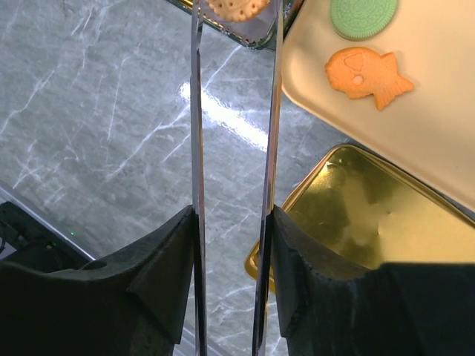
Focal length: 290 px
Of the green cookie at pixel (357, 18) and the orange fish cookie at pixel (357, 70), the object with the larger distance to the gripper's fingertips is the green cookie.
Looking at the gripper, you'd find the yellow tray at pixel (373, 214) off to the right in this shot.
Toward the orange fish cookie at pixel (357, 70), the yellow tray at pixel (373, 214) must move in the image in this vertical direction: up.
